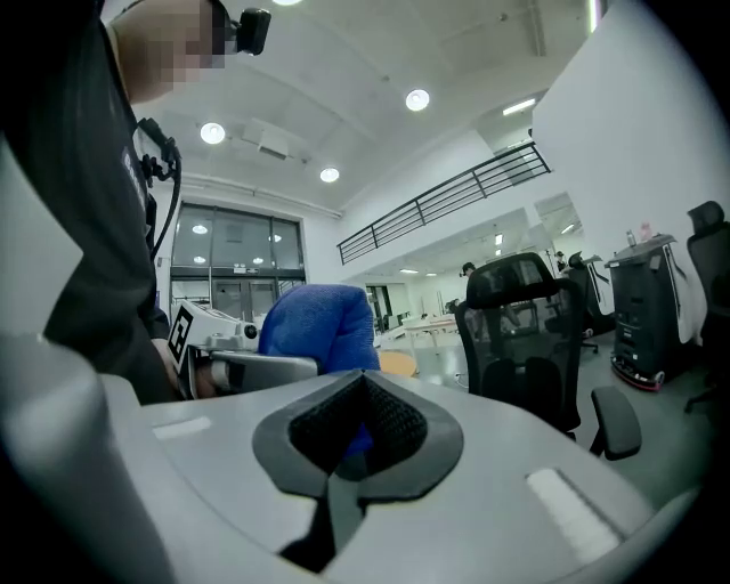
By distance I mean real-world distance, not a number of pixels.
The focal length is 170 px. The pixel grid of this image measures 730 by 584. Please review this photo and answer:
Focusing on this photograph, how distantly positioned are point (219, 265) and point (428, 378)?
4857 millimetres

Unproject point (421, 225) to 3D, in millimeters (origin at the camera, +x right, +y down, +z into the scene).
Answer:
(1331, -1410, 3966)

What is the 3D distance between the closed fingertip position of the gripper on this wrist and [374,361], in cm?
3.3

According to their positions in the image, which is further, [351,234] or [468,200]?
[351,234]

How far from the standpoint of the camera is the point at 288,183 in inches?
175.40

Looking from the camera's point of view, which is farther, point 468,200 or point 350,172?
point 350,172

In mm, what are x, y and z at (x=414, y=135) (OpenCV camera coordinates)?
(1274, -3936, 3658)

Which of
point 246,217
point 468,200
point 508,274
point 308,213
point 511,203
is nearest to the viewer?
point 508,274

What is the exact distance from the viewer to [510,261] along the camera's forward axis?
1.782ft

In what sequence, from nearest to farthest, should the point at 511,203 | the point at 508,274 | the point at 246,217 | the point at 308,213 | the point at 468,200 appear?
the point at 508,274 < the point at 511,203 < the point at 468,200 < the point at 246,217 < the point at 308,213

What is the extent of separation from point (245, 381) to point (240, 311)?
4424 millimetres

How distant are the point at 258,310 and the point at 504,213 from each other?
5817 millimetres

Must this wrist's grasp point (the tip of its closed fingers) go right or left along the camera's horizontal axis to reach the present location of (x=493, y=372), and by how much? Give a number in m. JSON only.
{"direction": "right", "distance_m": 0.512}

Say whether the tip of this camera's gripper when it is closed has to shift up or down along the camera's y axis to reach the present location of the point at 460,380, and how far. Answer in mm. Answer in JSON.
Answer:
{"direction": "down", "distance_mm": 1215}

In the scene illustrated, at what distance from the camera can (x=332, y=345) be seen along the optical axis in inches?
5.37

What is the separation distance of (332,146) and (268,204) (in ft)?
7.763

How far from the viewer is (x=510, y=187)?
2.577 metres

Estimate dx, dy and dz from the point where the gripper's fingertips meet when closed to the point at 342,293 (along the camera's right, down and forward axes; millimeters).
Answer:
(-13, -44, 38)

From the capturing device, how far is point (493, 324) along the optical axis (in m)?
0.600

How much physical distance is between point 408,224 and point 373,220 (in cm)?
122.1

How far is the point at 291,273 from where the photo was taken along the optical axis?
4.668 meters

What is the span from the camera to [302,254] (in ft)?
16.332

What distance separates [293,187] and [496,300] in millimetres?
5684

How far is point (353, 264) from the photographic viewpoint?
5.365m

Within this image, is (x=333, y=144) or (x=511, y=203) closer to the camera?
(x=511, y=203)

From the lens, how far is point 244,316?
138.12 inches

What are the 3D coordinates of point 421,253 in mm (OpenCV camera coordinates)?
(1449, -782, 4405)
